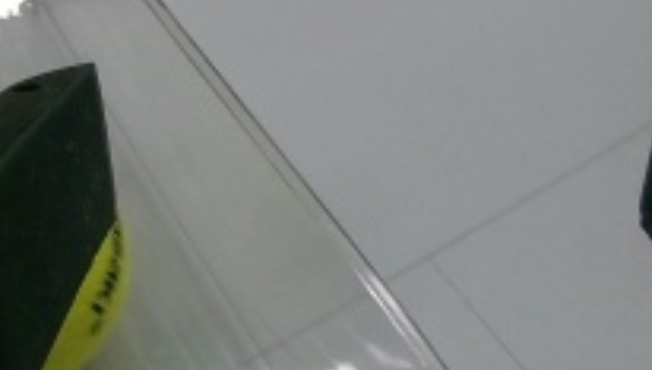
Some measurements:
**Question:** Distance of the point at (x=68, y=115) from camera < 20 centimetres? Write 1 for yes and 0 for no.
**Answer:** 1

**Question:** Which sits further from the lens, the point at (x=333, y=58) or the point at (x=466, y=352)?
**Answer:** the point at (x=333, y=58)

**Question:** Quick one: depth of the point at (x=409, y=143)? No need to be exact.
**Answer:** 26 centimetres

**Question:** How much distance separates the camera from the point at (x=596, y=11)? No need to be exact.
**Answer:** 34 centimetres

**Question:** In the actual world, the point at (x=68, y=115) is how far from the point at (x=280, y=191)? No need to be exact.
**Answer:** 7 centimetres

